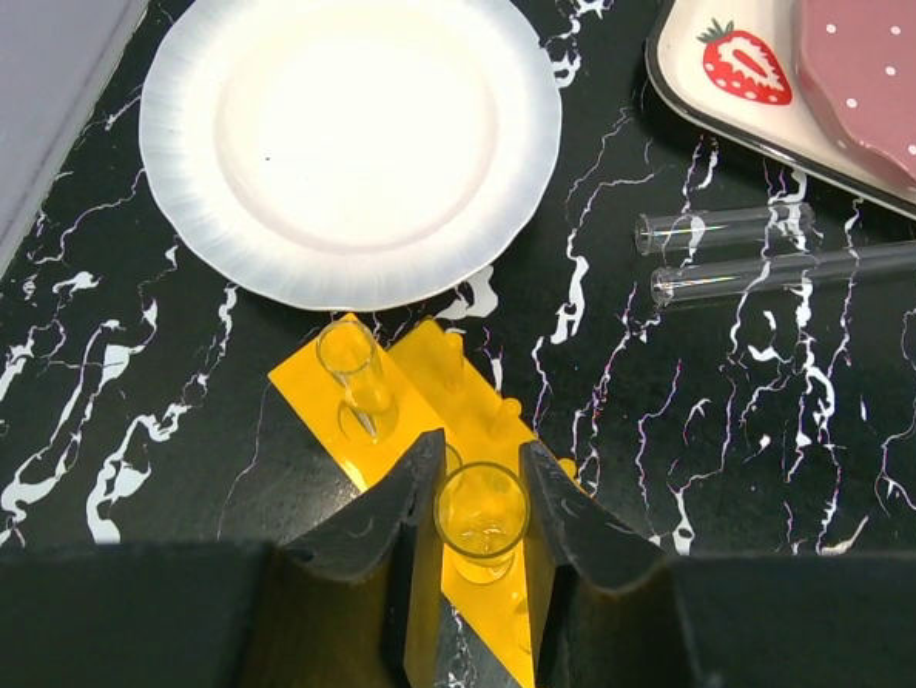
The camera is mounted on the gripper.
- the strawberry tray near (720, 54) sideways distance from gripper (m; use signs: + is left): -0.136
- gap fingertips the white plate near (347, 153) (m): 0.237
- tool tip to the strawberry tray along axis (m): 0.301
